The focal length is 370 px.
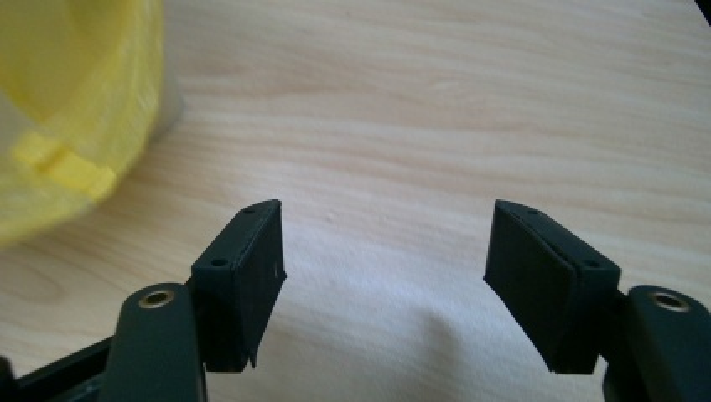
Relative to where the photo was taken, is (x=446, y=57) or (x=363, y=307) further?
(x=446, y=57)

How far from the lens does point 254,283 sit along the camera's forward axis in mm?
74

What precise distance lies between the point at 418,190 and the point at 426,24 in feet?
0.440

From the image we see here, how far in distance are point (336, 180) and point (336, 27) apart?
118 millimetres

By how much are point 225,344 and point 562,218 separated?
13.8 centimetres

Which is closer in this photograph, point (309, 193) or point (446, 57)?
point (309, 193)

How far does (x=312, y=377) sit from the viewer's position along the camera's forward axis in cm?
10.8

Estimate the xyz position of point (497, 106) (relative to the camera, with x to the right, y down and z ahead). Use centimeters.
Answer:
(7.3, -4.9, 18.7)

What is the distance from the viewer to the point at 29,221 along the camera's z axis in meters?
0.092

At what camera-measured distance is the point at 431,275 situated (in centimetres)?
13.0

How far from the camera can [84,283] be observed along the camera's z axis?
119mm

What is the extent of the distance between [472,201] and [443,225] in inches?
0.72

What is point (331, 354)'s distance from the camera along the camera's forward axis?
112 millimetres

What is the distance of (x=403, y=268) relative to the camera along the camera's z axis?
13.1 centimetres

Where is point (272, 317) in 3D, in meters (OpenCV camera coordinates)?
(-0.027, 0.038, 0.118)

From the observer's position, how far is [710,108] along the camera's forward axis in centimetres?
20.0

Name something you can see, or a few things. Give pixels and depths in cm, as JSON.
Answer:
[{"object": "yellow bag", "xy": [67, 126], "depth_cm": 10.7}]
